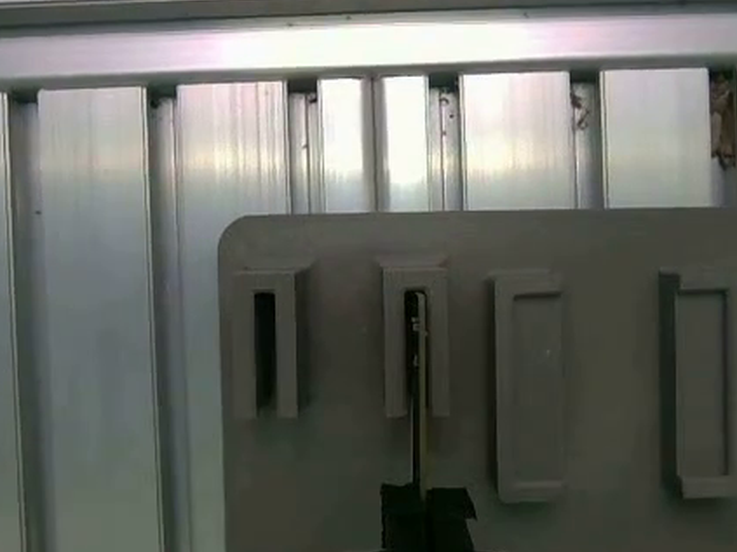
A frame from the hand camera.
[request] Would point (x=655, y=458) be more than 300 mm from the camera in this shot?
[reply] nope
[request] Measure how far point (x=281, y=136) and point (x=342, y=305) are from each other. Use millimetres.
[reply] 51 mm
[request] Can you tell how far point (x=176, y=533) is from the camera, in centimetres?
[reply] 20.1 cm
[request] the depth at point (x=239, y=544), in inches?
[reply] 7.6 in
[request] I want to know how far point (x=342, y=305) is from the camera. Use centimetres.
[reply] 18.8 cm
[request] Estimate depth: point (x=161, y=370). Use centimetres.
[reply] 19.8 cm
